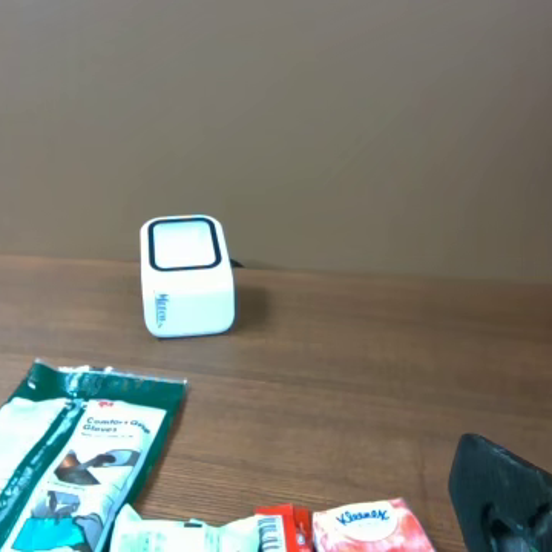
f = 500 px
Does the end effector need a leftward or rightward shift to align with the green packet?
left

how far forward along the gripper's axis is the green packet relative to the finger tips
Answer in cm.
19.0 cm

